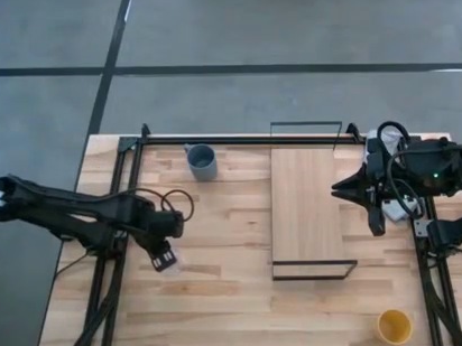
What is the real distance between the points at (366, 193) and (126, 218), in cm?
48.0
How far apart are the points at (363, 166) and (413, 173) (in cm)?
8.8
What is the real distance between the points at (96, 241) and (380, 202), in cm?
67.6
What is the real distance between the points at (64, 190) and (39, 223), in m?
0.144
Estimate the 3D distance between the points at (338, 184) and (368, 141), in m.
0.099
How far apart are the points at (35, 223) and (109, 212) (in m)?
0.204
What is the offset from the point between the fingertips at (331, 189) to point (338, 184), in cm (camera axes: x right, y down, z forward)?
1.1, -1.1, -0.9
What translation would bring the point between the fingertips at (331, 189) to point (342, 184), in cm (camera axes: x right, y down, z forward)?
1.9, -1.1, -1.1
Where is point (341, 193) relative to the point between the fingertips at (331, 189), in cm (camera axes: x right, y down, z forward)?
1.4, 0.6, -2.4
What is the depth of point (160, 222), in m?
0.791
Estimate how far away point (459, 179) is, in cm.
55.8
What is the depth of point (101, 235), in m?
0.901
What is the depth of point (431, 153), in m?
0.535
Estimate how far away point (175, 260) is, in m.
0.879
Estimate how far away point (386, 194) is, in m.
0.632
